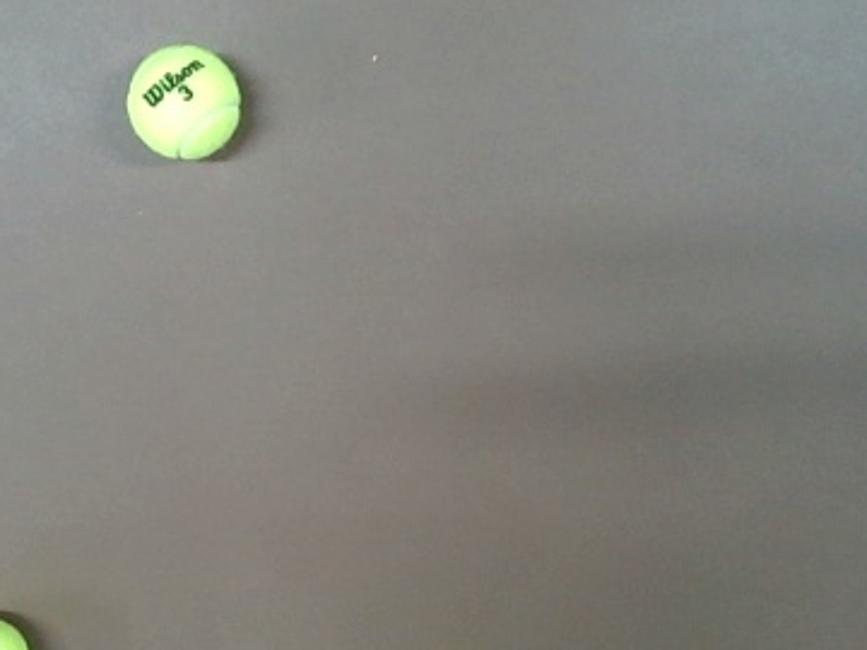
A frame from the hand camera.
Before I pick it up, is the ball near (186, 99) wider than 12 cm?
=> no
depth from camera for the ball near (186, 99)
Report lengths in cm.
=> approximately 55 cm
